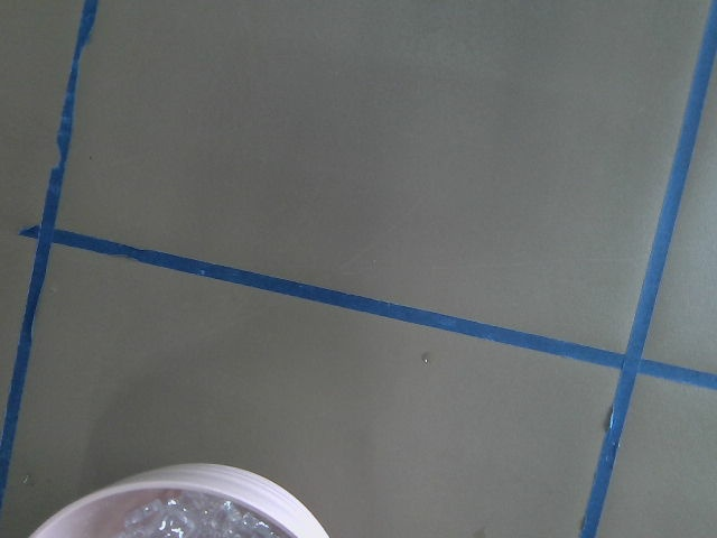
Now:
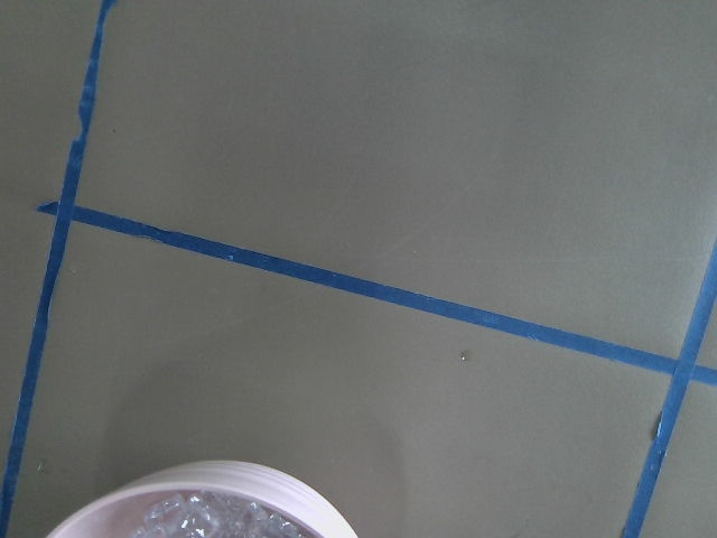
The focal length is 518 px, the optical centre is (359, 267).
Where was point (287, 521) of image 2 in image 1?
[260, 521]
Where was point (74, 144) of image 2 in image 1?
[53, 171]
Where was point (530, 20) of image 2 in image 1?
[472, 44]
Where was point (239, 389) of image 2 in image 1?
[213, 397]
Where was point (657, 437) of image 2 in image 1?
[610, 429]
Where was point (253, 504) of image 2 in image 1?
[227, 504]
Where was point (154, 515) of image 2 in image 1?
[134, 520]
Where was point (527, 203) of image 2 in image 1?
[476, 212]
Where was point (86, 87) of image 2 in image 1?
[64, 119]
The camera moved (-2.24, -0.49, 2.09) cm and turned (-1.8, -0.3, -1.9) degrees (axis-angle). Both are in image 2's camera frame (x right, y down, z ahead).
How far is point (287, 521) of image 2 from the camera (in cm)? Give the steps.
Same point in image 1: (260, 521)
Lens distortion: small
With the camera's turn undone = (260, 521) rotated by (1.8, 0.3, 1.9) degrees = (256, 498)
Disparity in x = 256 - 287 = -31 px
Pixels from centre = 256 - 359 = -103 px
Depth = (focal length · move right - pixels from centre · move ahead) / disparity = (518 · (-2.24) - (-103) · 2.09) / (-31) = (-1160.32 - (-215.27)) / (-31) = -945.05 / (-31) = 30.5 cm
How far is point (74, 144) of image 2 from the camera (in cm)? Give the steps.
Same point in image 1: (53, 171)
Lens distortion: small
With the camera's turn undone = (53, 171) rotated by (1.8, 0.3, 1.9) degrees = (58, 144)
Disparity in x = 58 - 74 = -16 px
Pixels from centre = 58 - 359 = -301 px
Depth = (focal length · move right - pixels from centre · move ahead) / disparity = (518 · (-2.24) - (-301) · 2.09) / (-16) = (-1160.32 - (-629.09)) / (-16) = -531.23 / (-16) = 33.2 cm
